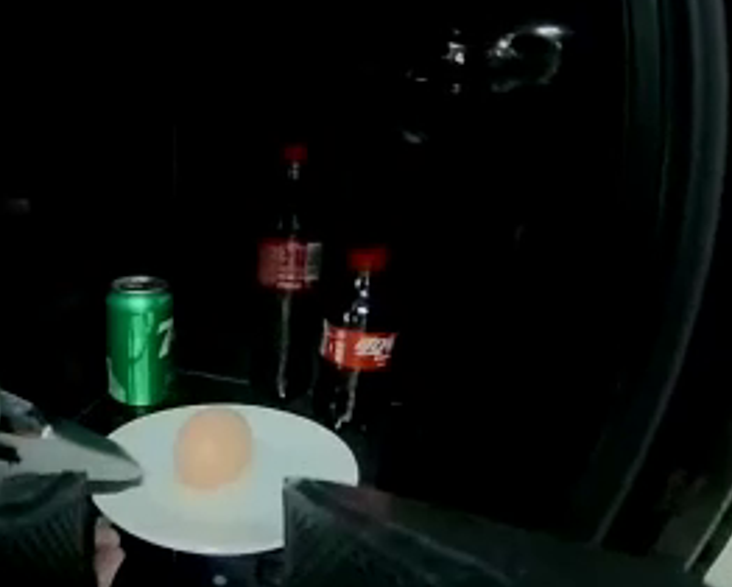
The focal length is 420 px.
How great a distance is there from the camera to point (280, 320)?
37.2 cm

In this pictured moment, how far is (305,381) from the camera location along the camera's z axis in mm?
400

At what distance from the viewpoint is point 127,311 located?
0.311 meters

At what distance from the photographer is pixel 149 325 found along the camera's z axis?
1.055 feet

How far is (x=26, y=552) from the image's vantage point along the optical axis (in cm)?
5.3

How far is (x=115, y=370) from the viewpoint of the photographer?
0.324 meters

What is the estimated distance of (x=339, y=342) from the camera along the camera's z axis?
0.341 metres
